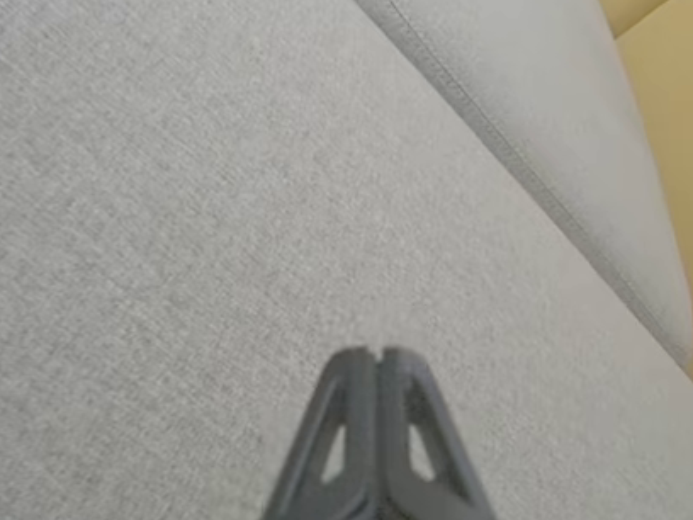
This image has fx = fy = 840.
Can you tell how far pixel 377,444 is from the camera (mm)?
It's about 86 mm away.

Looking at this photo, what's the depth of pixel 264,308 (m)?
The camera is 0.246 m from pixel 264,308.

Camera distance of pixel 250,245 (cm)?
25.6 cm or so.

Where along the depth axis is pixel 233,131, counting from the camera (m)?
Around 0.281 m.

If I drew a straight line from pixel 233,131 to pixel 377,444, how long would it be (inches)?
They're about 8.2 in apart.

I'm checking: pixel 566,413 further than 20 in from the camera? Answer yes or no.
No

